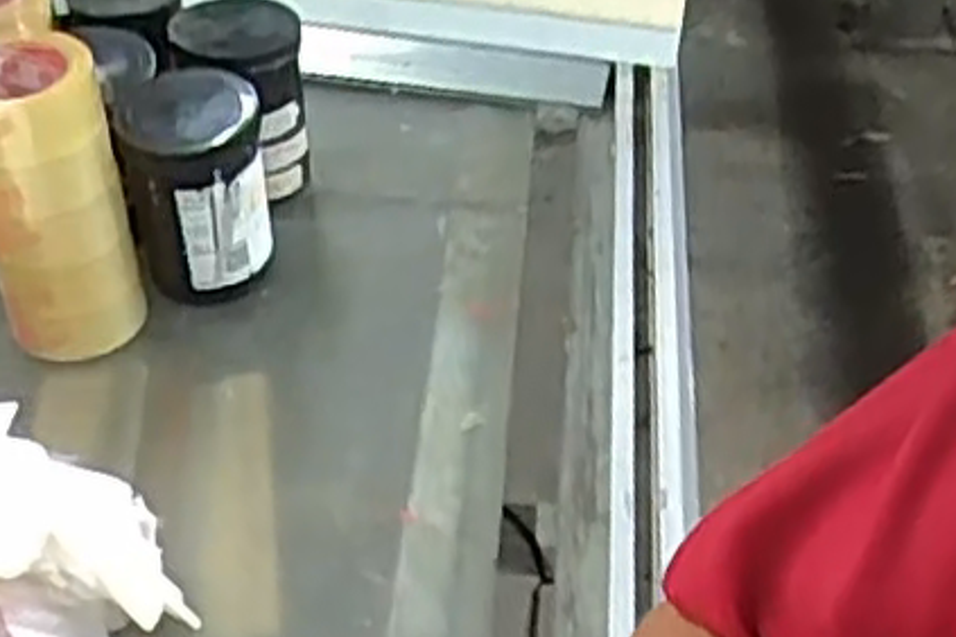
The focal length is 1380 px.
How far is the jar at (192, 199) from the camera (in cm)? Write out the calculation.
Edge pixels: (179, 69), (213, 302)
Real size ≈ 19.5 cm
Size in pixels = √((213 - 179)² + (302 - 69)²) = 235 px
Distance from the camera = focal length · real size / size in pixels = 1380 · 19.5 / 235 = 114.5 cm
